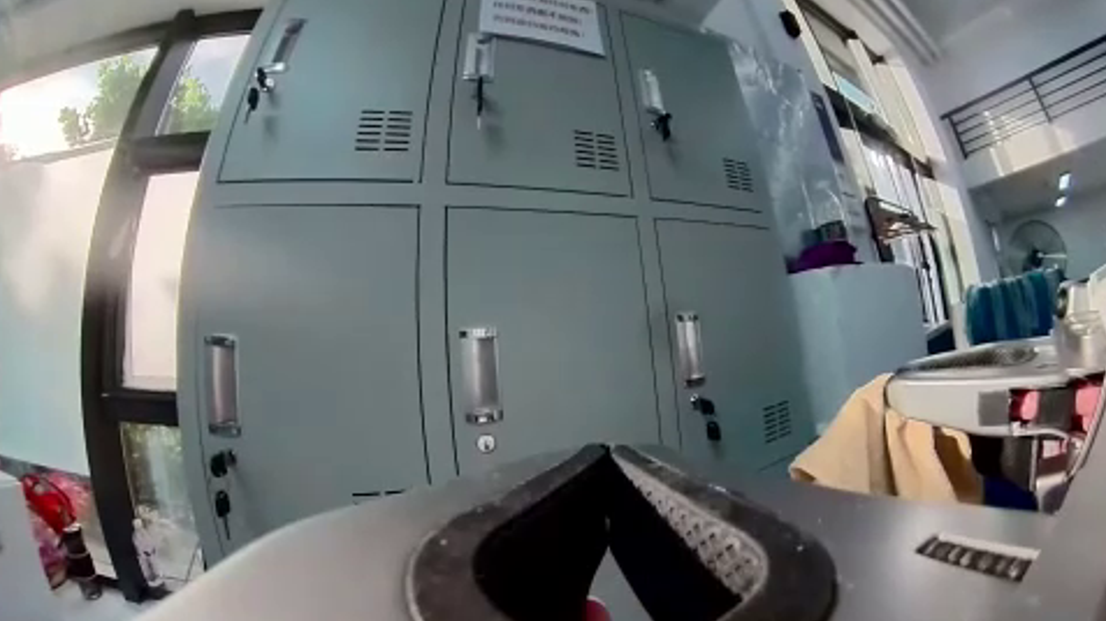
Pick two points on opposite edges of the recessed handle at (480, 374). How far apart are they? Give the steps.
True size ~ 10.7 cm
Endpoints: (478, 327), (483, 422)
Size in pixels = sqrt((483 - 478)**2 + (422 - 327)**2) = 95 px
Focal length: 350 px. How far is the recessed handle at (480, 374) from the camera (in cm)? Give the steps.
Distance = focal length * true size / size in pixels = 350 * 10.7 / 95 = 39.4 cm
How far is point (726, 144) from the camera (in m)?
0.62
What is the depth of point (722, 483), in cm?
7.9
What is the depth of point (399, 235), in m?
0.37
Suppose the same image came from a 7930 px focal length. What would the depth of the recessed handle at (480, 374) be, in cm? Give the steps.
Distance = focal length * true size / size in pixels = 7930 * 10.7 / 95 = 893.2 cm
